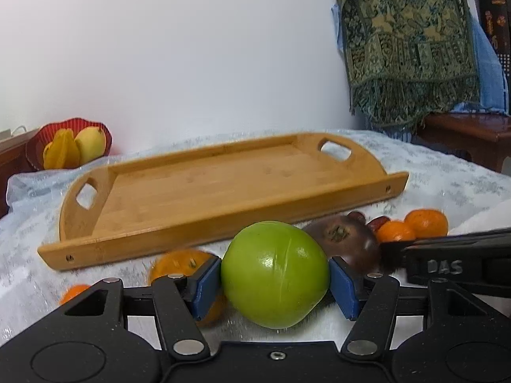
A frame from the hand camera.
Judging by the image, which way, down or up, should the patterned cloth at [409, 55] go to reach the wooden tray at [194, 196]? Down.
Left or right: which way does the patterned cloth at [409, 55] travel to reach the wooden tray at [194, 196] in this shot? Left.
Compared with the patterned cloth at [409, 55], which side is the green apple at [275, 270] on in the image, left or right? Left.
Is the green apple at [275, 270] less than 1 inch wide? Answer yes or no. No.
